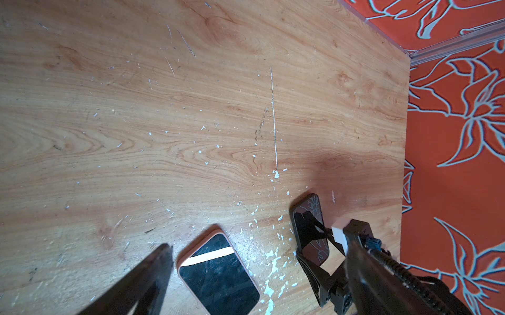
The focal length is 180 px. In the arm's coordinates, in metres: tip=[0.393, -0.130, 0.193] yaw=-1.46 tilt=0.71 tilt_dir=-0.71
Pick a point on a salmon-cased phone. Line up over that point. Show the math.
Salmon-cased phone: pixel (218, 272)
Going straight down, the gripper lands at: (187, 191)
Gap right in the picture: about 0.042 m
Gap up in the picture: about -0.117 m
Picture right, in the arm's axes = (cos(yaw), sin(yaw)) = (cos(-1.46), sin(-1.46)) = (0.111, -0.994)
Picture up, in the arm's axes = (-sin(yaw), cos(yaw)) = (0.994, 0.111)
Move = gap right * picture right + gap up * picture up = 0.042 * (0.111, -0.994) + (-0.117) * (0.994, 0.111) = (-0.112, -0.055) m
Target = tip + move = (0.393, -0.130) + (-0.112, -0.055) = (0.281, -0.185) m
Length of the move = sqrt((-0.112)^2 + (-0.055)^2) = 0.125 m
Already lined up (within 0.02 m)? 0.125 >= 0.02, so no
